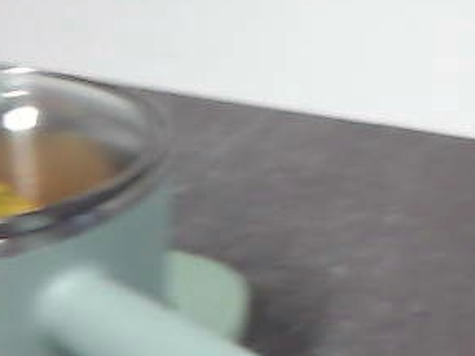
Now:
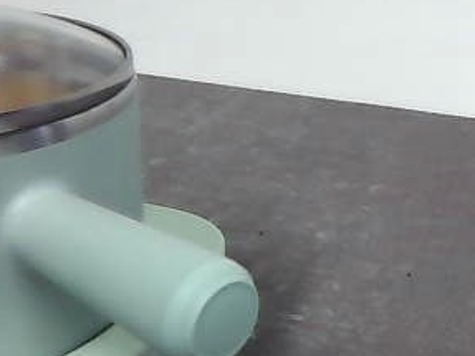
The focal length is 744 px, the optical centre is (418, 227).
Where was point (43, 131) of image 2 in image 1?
[82, 219]
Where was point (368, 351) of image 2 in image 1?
out of view
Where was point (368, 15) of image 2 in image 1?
[386, 39]
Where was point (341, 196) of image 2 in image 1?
[357, 227]
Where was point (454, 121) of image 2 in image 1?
[469, 144]
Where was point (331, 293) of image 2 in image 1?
[345, 334]
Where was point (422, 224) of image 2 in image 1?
[435, 259]
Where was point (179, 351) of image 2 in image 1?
out of view
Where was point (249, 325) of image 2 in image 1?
out of view
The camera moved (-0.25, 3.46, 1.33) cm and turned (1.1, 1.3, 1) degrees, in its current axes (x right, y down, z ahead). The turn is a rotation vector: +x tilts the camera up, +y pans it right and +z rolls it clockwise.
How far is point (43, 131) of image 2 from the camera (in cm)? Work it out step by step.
Same point in image 1: (82, 219)
Lens distortion: small
Corrected for the turn = (82, 219) rotated by (-1.1, -1.3, -1) degrees = (61, 239)
Parallax in y = 239 − 131 = 108 px
Pixels from centre = 239 − 227 = 12 px
Depth = (focal length × move down − pixels from centre × move ahead) / parallax = (744 × 3.46 − 12 × 1.33) / 108 = (2574.24 − 15.96) / 108 = 2558.28 / 108 = 23.7 cm
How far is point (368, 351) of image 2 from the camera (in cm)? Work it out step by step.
Same point in image 1: out of view, so can't triangulate
Depth ≈ 38.0 cm
